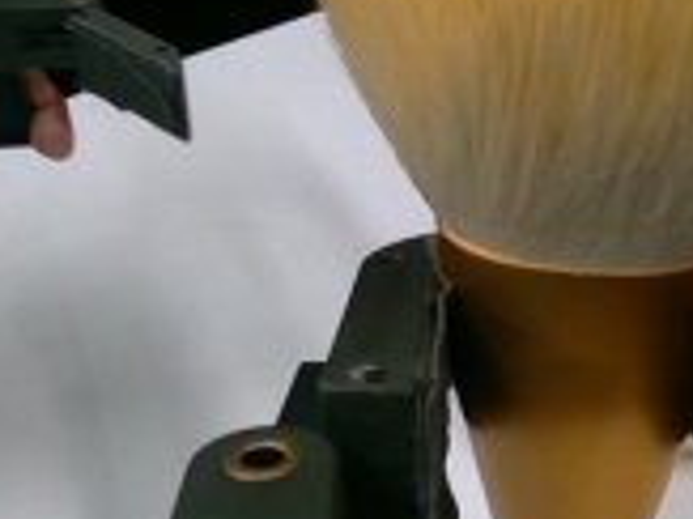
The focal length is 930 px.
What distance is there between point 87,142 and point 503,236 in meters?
0.47

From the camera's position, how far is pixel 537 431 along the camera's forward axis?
88mm

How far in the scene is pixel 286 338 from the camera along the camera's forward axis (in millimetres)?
368

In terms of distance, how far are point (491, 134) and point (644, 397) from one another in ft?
0.10

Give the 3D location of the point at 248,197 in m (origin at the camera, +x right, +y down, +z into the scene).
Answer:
(-0.044, -0.029, 0.444)

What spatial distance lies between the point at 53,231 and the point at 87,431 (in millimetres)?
135

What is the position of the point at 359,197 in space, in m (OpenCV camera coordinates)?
(0.007, -0.028, 0.426)

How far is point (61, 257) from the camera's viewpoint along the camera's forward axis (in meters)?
0.44

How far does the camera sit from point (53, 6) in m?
0.25

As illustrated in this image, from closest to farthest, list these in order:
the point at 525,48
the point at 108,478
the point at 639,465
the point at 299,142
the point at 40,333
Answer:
the point at 525,48 < the point at 639,465 < the point at 108,478 < the point at 40,333 < the point at 299,142

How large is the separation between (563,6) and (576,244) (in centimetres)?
2.2

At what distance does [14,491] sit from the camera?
0.34 m

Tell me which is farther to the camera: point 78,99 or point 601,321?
point 78,99

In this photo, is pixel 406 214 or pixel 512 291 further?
pixel 406 214

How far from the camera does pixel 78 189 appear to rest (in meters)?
0.48

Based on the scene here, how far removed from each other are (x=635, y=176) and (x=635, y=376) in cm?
2.2

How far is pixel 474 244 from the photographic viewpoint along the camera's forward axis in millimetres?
79

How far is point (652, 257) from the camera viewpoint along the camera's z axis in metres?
0.08

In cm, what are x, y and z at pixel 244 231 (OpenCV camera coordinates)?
(-4.4, -1.3, 42.6)

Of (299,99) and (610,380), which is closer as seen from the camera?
(610,380)

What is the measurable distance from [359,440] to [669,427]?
3.5cm

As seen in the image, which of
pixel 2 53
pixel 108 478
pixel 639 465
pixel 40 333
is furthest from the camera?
pixel 40 333

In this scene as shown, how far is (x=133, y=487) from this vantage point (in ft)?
1.08
